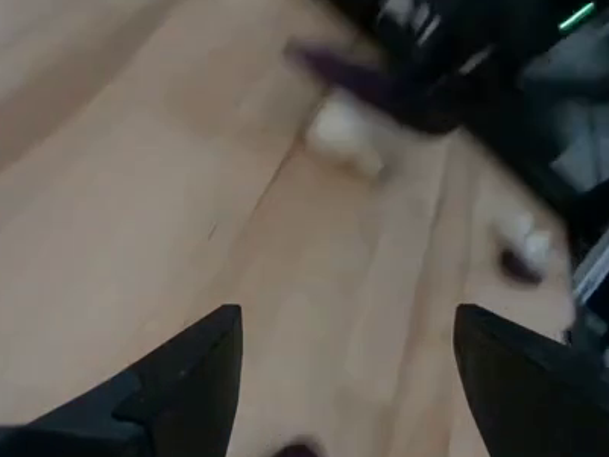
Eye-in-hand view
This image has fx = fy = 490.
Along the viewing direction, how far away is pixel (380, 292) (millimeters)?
~340 millimeters

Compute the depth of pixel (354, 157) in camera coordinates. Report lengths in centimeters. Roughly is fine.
~39 centimeters

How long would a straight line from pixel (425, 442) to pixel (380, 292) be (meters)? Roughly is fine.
~0.10 meters

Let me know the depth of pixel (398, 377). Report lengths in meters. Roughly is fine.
~0.31 meters

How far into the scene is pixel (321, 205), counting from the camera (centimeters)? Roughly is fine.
~35 centimeters

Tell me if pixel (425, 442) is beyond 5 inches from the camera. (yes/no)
yes

